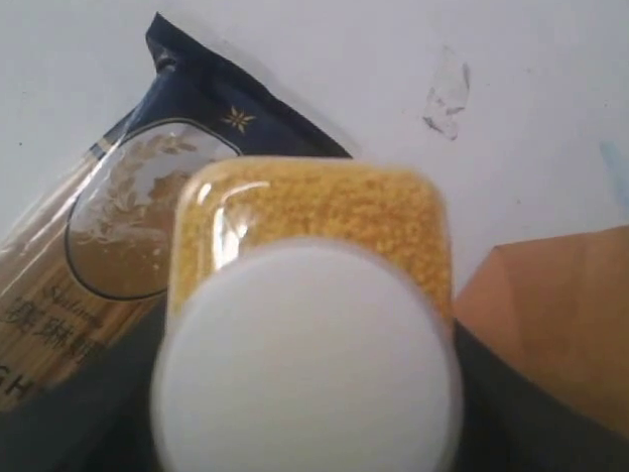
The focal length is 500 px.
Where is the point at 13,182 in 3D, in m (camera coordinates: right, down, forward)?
(-0.121, -0.022, 0.200)

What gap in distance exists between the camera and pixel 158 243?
0.575ft

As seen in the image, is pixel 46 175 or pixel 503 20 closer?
pixel 46 175

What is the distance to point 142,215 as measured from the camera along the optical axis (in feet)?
0.57

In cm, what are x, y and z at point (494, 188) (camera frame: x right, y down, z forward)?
(8.6, -2.3, 23.9)

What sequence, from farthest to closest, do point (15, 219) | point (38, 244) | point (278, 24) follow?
point (278, 24), point (15, 219), point (38, 244)

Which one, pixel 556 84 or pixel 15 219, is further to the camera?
pixel 556 84

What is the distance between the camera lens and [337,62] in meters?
0.24

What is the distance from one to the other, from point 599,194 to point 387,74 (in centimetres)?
12.0

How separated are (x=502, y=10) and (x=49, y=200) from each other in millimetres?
235

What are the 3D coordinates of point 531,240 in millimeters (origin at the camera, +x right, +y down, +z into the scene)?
(95, 2, 220)

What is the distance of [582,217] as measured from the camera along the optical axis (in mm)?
244

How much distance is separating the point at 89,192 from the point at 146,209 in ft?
0.06

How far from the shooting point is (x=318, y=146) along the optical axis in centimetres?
20.3

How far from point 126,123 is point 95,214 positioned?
0.04 meters

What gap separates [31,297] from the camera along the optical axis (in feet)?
0.54

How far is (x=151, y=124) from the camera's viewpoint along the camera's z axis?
0.580 feet

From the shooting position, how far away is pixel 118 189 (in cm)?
17.1

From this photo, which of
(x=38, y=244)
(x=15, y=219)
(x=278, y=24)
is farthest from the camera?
(x=278, y=24)

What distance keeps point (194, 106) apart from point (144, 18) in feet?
0.23

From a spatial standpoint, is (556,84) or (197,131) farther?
(556,84)

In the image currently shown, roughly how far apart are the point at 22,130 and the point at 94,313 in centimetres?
9.0

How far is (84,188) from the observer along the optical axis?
171 mm
